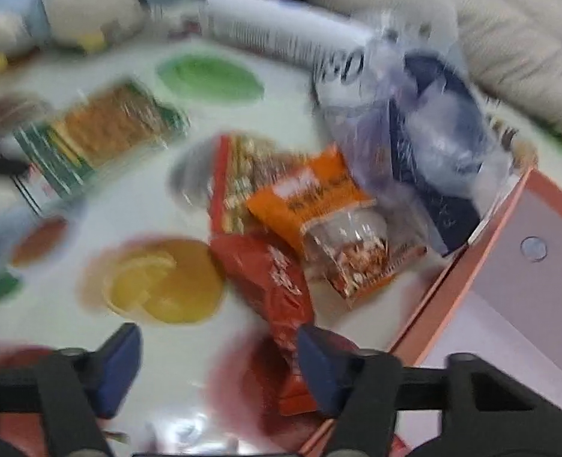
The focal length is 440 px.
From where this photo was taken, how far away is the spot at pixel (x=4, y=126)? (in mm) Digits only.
333
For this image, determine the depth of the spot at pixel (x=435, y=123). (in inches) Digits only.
12.0
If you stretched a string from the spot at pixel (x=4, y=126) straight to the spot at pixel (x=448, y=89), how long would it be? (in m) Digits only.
0.368
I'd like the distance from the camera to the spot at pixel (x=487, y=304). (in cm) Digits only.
31.8
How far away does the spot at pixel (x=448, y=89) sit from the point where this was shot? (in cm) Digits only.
29.7
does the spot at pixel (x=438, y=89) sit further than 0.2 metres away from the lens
yes
